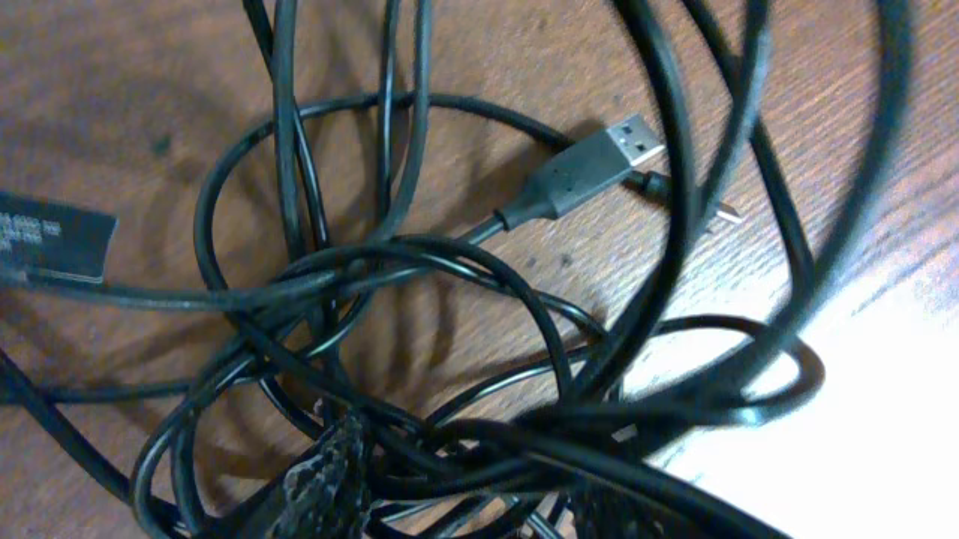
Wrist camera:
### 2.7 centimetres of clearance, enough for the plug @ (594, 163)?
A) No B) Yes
B

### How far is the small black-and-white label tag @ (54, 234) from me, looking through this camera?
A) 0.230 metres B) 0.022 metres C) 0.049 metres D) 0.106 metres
D

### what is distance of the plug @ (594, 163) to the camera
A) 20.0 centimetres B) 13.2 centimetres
B

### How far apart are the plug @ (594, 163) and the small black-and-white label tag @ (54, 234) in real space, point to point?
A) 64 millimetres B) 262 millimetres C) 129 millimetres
C

